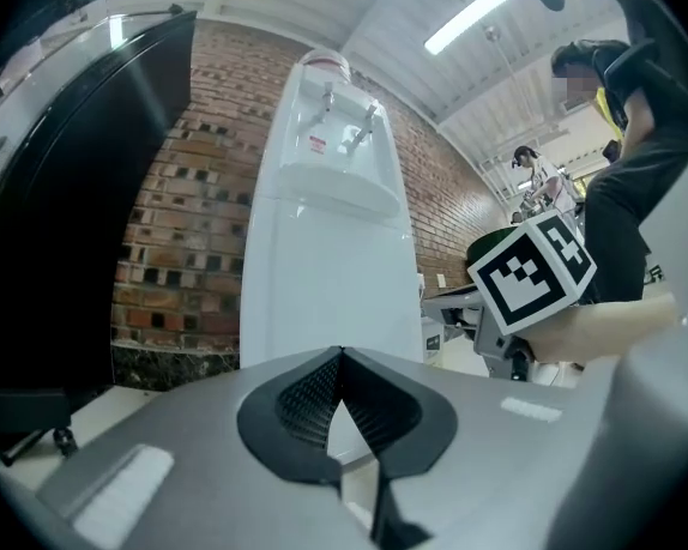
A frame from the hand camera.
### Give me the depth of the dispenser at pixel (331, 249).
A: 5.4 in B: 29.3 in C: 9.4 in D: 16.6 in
C

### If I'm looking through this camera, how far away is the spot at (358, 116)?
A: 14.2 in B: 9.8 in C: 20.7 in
A

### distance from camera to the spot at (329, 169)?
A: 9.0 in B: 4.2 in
A

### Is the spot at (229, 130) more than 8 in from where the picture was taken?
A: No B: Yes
B

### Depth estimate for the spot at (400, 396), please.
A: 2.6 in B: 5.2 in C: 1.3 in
A

